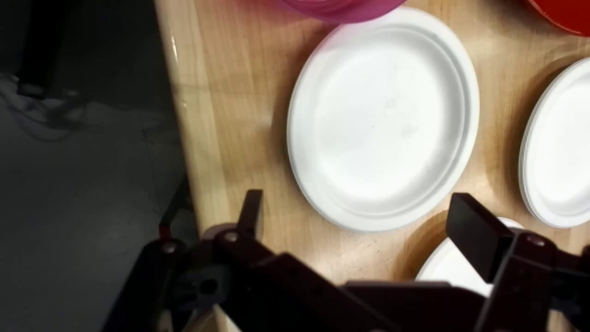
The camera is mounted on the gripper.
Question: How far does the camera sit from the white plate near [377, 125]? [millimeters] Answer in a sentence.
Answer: In camera coordinates, the white plate near [377, 125] has a depth of 240 millimetres.

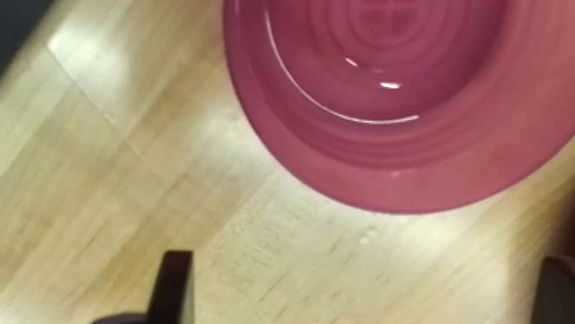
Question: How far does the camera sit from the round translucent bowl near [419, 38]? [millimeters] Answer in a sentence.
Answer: In camera coordinates, the round translucent bowl near [419, 38] has a depth of 230 millimetres.

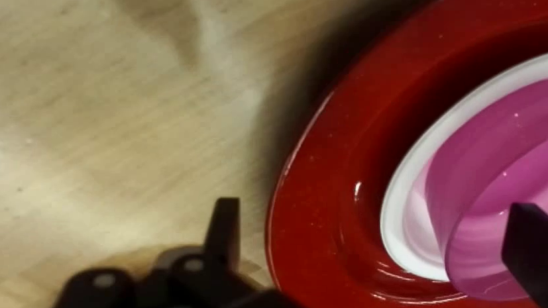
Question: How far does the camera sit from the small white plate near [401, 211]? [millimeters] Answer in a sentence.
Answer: In camera coordinates, the small white plate near [401, 211] has a depth of 236 millimetres.

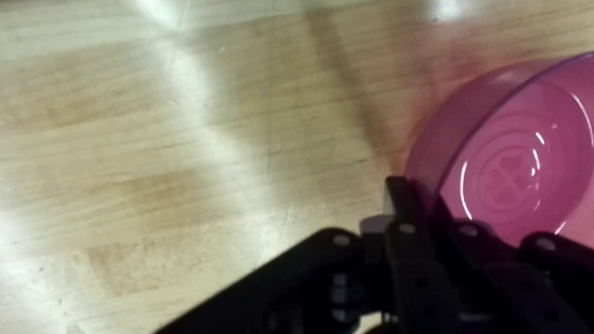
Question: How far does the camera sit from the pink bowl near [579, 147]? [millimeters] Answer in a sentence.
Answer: In camera coordinates, the pink bowl near [579, 147] has a depth of 184 millimetres.

